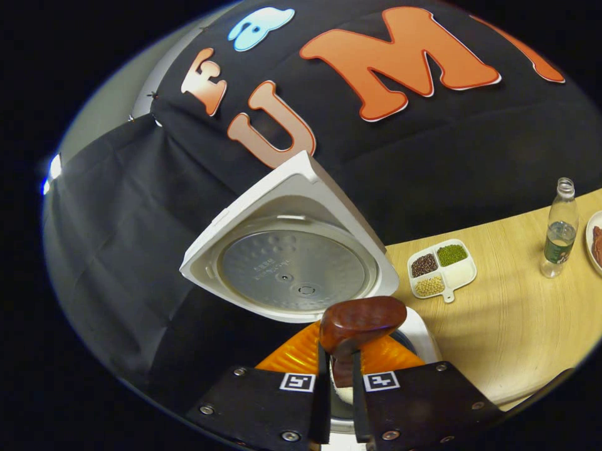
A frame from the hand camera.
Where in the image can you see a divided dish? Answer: (x=441, y=269)
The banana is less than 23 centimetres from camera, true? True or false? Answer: I can't answer that: there isn't a banana in the photo.
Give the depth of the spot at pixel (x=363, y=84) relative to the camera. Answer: Roughly 31.7 centimetres from the viewpoint.
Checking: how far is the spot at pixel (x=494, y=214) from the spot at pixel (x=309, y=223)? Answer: ~53.0 centimetres
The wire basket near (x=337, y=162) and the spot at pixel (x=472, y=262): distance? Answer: I don't see the wire basket anywhere in the frame.
